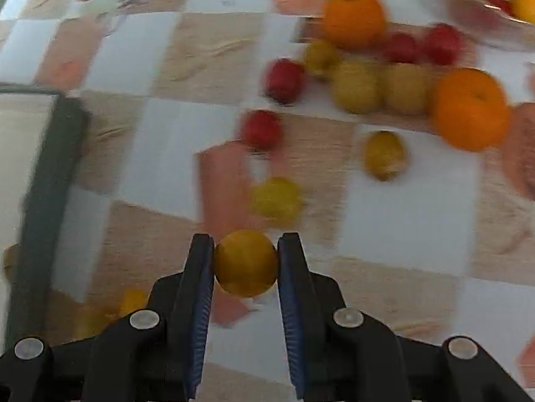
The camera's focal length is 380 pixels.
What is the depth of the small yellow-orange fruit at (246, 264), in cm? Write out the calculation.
True size ~ 2.2 cm
Endpoints: (243, 230), (249, 297)
Size in pixels = sqrt((249 - 243)**2 + (297 - 230)**2) = 67 px
Distance from the camera = focal length * true size / size in pixels = 380 * 2.2 / 67 = 12.5 cm
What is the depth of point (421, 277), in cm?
15.1
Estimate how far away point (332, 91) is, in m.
0.176
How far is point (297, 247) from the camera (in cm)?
11.0
